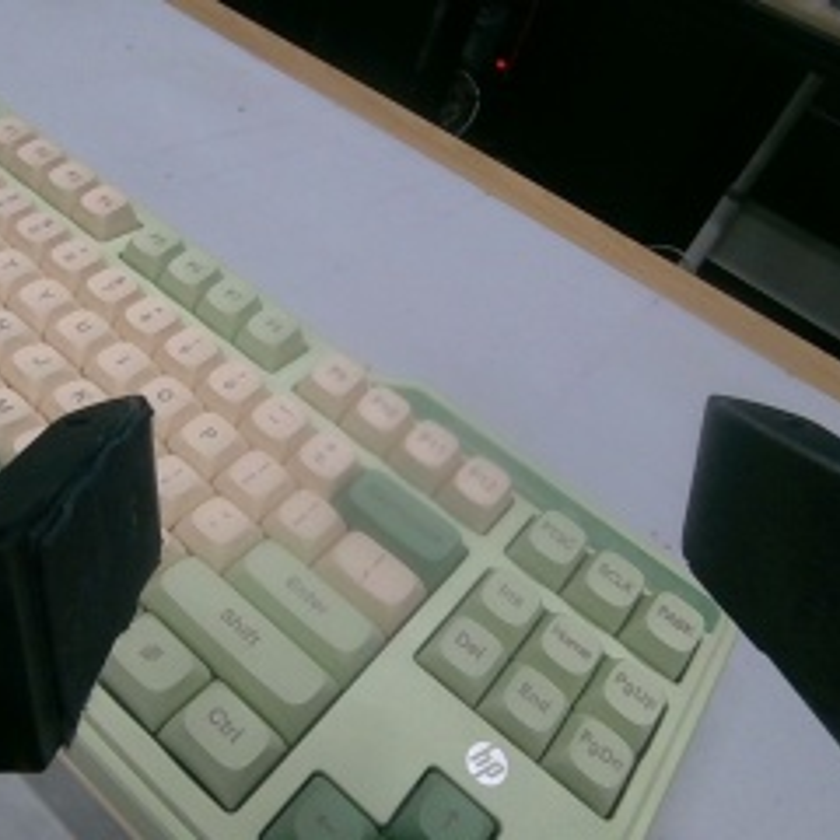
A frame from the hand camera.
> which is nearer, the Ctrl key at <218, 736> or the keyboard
the Ctrl key
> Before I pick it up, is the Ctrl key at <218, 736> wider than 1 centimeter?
yes
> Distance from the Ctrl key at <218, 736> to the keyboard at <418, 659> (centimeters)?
about 5.4 centimeters
